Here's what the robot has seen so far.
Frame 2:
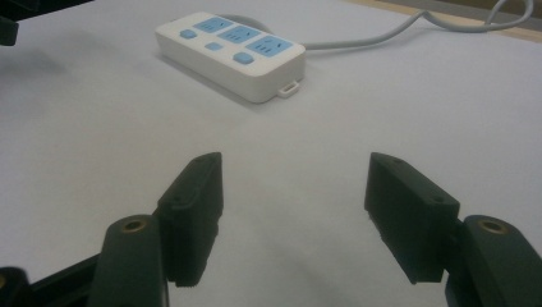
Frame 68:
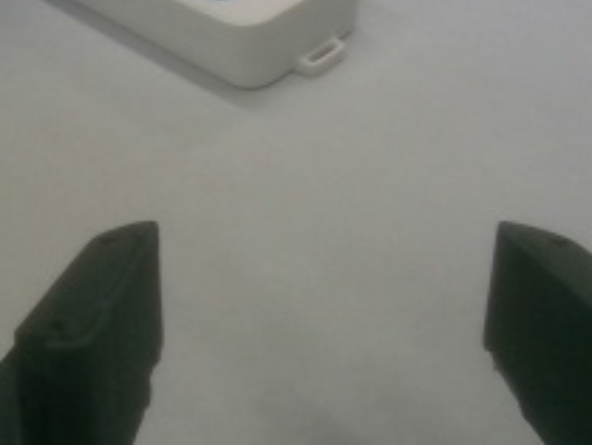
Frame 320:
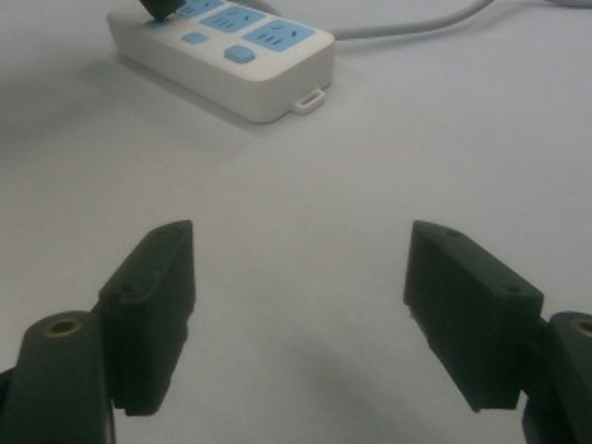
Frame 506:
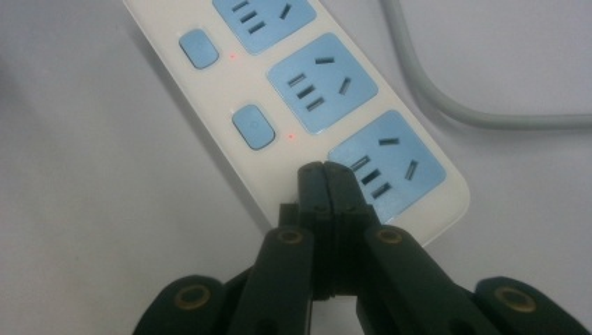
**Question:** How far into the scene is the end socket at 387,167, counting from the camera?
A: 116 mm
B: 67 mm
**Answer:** A

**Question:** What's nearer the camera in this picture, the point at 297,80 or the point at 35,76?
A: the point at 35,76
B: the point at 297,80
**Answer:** B

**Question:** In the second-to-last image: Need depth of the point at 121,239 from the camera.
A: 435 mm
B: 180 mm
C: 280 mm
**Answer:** B

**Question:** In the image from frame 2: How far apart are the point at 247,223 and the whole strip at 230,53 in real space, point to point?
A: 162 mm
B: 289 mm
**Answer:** A

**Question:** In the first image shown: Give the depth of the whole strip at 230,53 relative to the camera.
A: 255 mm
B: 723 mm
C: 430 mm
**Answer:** A

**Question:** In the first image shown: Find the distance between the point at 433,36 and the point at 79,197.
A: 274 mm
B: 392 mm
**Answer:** B

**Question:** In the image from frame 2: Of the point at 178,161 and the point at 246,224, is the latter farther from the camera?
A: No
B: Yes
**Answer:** A

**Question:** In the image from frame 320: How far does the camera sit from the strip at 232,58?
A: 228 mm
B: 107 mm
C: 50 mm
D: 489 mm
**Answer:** A

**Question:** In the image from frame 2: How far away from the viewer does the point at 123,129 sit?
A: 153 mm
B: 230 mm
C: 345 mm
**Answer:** B

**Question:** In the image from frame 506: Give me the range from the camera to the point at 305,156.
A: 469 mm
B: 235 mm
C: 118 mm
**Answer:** C

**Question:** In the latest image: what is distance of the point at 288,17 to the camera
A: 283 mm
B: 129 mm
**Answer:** B

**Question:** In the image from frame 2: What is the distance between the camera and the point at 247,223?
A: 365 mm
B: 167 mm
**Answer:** B

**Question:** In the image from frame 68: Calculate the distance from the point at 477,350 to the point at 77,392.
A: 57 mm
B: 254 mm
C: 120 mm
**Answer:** C

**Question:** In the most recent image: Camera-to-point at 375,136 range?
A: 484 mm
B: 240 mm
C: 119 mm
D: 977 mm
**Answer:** C

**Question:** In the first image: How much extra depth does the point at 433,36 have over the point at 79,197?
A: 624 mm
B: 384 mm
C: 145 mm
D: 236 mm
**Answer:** C

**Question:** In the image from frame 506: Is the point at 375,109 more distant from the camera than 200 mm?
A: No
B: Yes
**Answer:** A

